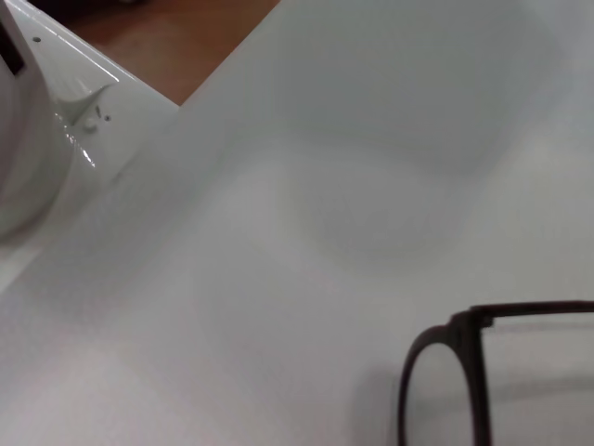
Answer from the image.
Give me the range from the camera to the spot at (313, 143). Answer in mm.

approximately 205 mm

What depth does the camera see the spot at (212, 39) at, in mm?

approximately 783 mm

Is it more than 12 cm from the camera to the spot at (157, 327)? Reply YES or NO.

YES

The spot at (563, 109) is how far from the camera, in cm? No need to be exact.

approximately 23 cm

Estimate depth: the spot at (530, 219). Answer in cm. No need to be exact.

approximately 22 cm

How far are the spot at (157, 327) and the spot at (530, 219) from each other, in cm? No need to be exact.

approximately 14 cm

